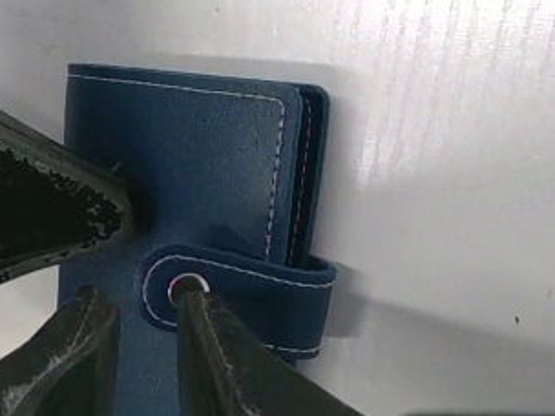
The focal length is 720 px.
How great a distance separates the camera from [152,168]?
7.11 inches

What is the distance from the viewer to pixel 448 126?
0.162 meters

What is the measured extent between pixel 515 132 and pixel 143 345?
0.101 m

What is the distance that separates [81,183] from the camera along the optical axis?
16.7 centimetres

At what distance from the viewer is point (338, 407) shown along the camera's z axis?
84 millimetres

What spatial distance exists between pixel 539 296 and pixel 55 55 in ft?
0.486

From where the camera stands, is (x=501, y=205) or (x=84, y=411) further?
(x=501, y=205)

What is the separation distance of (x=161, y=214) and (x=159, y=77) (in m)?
0.034

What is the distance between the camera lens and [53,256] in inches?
6.68

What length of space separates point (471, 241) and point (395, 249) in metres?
0.017

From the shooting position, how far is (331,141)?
175 millimetres

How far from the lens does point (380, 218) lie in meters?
0.173

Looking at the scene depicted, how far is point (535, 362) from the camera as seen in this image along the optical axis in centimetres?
16.2

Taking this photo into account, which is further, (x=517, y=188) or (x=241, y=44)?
(x=241, y=44)

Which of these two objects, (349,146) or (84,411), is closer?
(84,411)

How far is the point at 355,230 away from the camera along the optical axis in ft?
0.578

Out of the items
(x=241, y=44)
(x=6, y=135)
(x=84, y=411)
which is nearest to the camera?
(x=84, y=411)

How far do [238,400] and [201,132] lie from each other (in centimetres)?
9.7

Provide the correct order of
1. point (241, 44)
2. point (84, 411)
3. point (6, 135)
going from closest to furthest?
point (84, 411), point (6, 135), point (241, 44)

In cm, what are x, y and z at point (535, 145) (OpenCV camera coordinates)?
(5.1, -1.3, 15.5)

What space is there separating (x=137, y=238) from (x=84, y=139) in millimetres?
32

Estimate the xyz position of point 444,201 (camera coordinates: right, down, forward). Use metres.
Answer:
(0.036, -0.001, 0.165)

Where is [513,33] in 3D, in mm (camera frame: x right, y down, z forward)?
(47, -35, 154)
